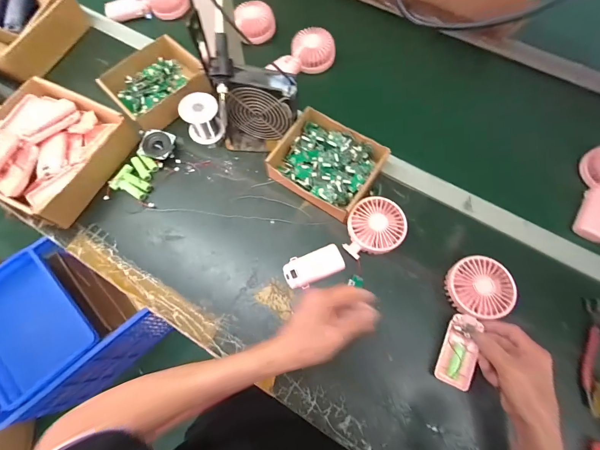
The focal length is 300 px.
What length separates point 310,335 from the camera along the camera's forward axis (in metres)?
0.335

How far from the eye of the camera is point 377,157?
506 millimetres

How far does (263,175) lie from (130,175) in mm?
233

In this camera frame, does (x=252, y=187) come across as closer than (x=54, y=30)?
Yes

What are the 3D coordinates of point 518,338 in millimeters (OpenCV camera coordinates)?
(286, 149, 391)

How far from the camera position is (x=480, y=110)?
2.200 feet

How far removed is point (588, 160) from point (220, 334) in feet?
2.230

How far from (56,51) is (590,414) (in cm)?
110.0

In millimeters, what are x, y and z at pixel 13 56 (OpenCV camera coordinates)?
(-531, -313, 555)

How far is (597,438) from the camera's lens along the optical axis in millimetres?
390

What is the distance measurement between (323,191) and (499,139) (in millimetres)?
442

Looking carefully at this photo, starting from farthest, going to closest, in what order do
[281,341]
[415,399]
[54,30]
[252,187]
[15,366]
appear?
[15,366]
[54,30]
[252,187]
[415,399]
[281,341]

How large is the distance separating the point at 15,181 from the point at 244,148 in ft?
1.224

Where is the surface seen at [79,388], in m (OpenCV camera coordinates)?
(-0.623, 0.464, 0.847)

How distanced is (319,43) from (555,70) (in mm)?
475

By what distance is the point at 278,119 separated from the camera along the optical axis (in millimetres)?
505

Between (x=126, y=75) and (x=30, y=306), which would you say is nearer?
(x=126, y=75)

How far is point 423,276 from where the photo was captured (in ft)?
1.573

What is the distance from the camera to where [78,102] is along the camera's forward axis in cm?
52.8

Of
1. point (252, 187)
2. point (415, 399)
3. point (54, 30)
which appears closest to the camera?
point (415, 399)

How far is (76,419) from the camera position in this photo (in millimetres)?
306

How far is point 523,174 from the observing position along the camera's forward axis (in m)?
0.592

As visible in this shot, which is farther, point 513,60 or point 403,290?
point 513,60
